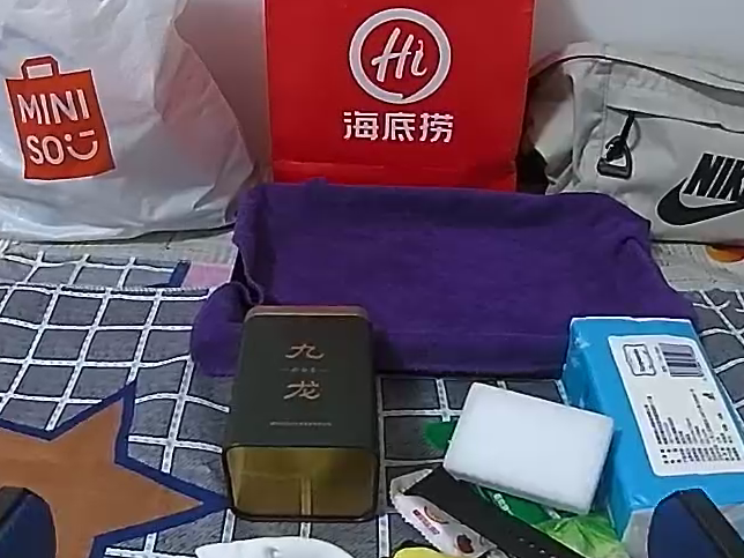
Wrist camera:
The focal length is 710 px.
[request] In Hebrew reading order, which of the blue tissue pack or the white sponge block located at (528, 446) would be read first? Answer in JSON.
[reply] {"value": "the blue tissue pack"}
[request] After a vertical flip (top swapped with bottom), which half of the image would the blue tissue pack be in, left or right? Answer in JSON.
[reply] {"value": "right"}
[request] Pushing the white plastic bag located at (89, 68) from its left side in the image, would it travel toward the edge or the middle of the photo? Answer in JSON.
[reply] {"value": "the middle"}
